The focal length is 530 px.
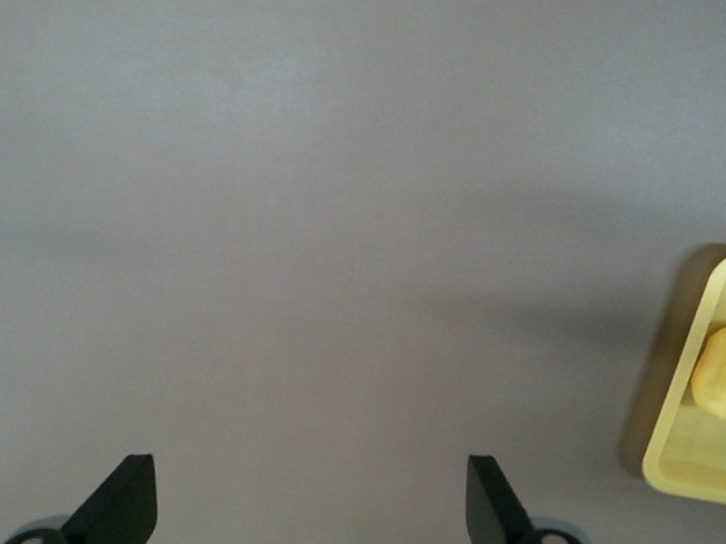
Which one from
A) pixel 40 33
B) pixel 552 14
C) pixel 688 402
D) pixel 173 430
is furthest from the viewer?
pixel 173 430

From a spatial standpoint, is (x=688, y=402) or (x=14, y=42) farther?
(x=688, y=402)

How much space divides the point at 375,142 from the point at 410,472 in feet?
1.165

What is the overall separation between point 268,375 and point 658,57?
0.474m

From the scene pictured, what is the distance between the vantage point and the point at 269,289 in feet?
1.779

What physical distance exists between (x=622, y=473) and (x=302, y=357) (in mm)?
364

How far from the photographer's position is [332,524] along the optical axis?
60.3 centimetres

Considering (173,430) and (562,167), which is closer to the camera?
(562,167)

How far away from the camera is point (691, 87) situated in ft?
1.547

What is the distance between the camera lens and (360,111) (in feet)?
1.627

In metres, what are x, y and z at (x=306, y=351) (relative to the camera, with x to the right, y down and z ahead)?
(-0.060, 0.084, 0.555)

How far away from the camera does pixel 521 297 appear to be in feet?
1.725

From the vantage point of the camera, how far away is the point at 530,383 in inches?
21.50

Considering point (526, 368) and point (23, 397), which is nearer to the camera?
point (526, 368)

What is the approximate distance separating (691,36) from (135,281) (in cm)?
56.7

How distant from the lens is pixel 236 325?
0.554m

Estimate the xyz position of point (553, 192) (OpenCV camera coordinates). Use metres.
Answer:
(0.177, -0.073, 0.501)

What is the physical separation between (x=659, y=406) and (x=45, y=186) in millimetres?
670

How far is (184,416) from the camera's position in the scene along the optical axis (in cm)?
58.4

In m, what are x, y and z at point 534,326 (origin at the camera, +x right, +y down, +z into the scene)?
(0.171, 0.055, 0.532)

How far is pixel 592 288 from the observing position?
519 mm

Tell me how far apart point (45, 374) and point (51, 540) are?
570mm

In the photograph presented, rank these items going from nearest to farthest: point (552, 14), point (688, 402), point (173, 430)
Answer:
point (552, 14)
point (688, 402)
point (173, 430)
